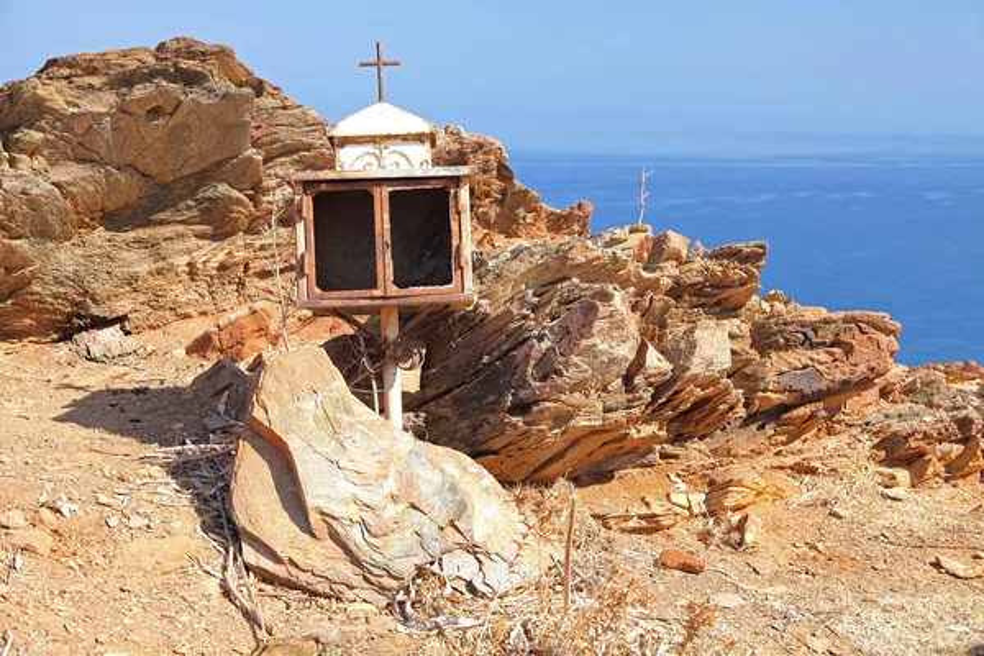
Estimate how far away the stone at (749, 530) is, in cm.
1039.8
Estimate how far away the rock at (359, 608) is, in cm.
757.4
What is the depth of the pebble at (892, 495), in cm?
1162.9
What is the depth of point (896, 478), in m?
11.99
